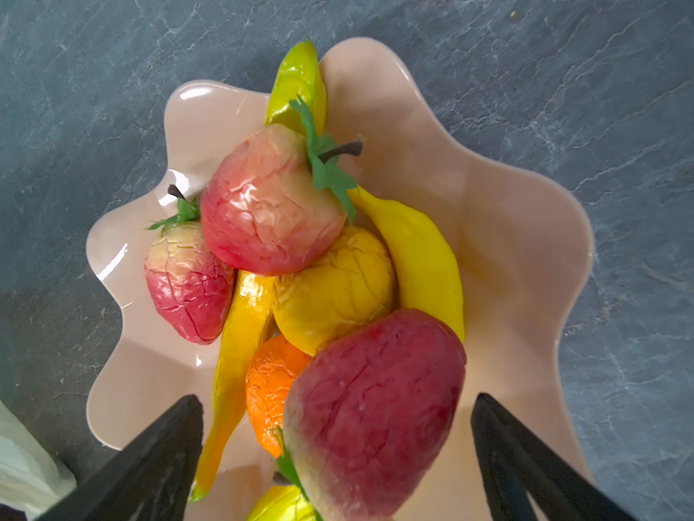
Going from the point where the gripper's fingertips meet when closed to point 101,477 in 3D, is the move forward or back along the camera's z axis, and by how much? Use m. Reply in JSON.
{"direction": "back", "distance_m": 0.037}

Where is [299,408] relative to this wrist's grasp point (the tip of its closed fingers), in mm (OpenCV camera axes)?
(-14, -1, 4)

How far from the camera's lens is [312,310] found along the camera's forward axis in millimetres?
127

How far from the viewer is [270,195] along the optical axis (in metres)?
0.106

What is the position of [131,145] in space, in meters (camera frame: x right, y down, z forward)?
(-0.196, -0.097, 0.256)

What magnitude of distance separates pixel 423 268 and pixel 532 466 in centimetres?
7.2

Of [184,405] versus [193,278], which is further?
[193,278]

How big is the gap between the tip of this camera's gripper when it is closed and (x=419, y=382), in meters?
0.029

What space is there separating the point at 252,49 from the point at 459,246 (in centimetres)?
20.8

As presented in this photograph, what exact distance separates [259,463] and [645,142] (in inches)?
10.62

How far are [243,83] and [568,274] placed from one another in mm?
237

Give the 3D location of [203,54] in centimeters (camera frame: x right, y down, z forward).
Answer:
(-11.8, -15.8, 23.2)

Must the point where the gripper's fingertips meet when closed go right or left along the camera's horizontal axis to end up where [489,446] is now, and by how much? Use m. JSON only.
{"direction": "right", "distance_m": 0.045}

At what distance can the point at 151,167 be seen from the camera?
24.9 cm

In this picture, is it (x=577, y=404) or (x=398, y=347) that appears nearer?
(x=398, y=347)

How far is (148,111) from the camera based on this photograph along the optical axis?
0.817ft

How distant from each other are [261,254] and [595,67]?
193mm

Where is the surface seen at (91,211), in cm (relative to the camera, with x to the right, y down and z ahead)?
(-24.6, -4.4, 27.1)

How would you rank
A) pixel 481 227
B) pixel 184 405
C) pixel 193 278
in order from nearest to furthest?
1. pixel 184 405
2. pixel 481 227
3. pixel 193 278

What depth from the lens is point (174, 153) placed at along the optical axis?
0.559 ft

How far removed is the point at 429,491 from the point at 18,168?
18.63 inches

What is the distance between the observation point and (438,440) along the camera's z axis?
9.7cm

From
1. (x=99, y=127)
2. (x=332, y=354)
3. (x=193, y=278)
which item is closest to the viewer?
(x=332, y=354)

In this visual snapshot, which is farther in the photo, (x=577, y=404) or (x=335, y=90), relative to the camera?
(x=577, y=404)

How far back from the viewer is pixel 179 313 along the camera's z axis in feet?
0.513

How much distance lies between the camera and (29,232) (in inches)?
11.74

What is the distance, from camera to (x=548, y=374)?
0.379ft
